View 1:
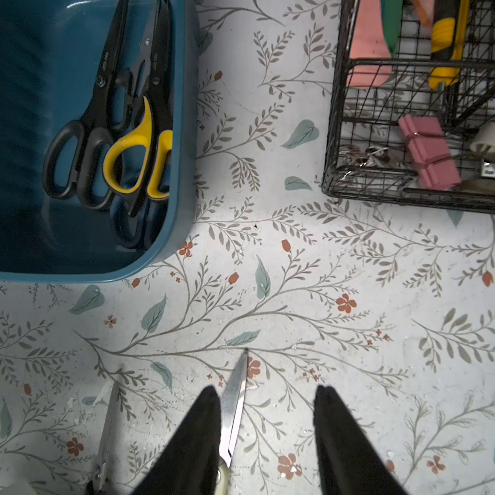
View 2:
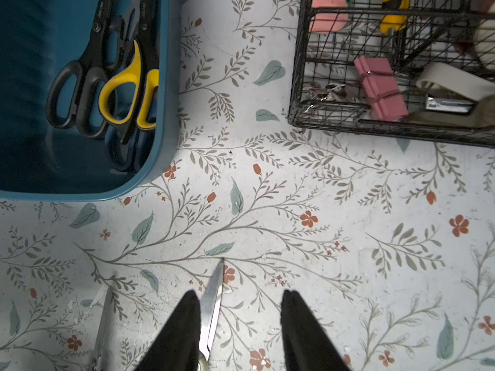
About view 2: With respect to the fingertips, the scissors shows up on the left side of the frame.
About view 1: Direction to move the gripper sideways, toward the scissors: left.
